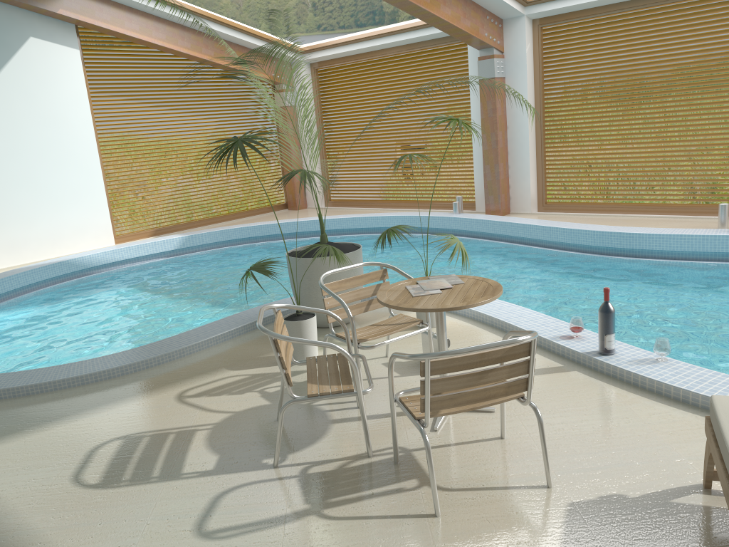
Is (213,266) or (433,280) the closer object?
(433,280)

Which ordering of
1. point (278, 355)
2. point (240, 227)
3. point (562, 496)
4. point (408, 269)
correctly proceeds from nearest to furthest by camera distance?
point (562, 496), point (278, 355), point (408, 269), point (240, 227)

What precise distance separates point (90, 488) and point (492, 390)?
2070 mm

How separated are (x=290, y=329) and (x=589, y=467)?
7.68 ft

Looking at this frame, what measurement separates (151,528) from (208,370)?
1.92 meters

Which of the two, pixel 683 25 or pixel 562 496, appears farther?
pixel 683 25

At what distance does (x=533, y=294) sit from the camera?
6.73m

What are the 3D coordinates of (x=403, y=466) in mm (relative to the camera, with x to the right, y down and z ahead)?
(192, 955, 3119)

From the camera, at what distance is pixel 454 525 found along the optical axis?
2.64 m

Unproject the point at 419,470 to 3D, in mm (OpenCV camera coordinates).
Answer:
(269, 959, 3075)

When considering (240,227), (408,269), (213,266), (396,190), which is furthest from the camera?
(396,190)

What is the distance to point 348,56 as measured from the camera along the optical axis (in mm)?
12402

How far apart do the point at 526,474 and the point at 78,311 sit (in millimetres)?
6492

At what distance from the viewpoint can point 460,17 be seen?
902 cm

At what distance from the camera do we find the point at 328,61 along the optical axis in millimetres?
12780

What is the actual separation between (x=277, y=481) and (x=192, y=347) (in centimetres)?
223

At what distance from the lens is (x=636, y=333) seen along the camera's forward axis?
5326mm

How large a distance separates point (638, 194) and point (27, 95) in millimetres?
9503

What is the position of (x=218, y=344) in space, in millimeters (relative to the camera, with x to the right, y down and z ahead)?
(-1216, 589, 5247)

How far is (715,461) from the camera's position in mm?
2445

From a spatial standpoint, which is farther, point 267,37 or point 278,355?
point 267,37

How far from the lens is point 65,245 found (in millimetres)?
10408

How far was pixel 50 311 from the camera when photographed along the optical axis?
26.1 ft
